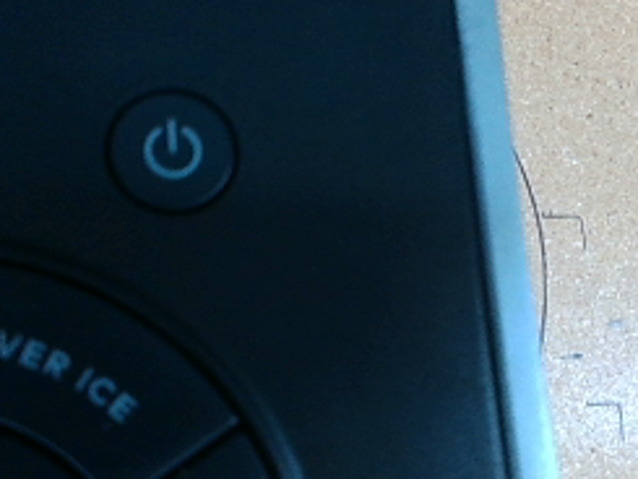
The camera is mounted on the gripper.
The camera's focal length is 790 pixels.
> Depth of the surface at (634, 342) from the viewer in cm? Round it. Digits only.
42
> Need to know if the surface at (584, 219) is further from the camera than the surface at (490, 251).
Yes.
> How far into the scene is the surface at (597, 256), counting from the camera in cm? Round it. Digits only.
42
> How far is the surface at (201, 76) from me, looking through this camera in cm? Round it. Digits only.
8
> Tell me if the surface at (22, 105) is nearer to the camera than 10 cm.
Yes.
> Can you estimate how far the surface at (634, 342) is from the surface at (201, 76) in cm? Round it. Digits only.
39
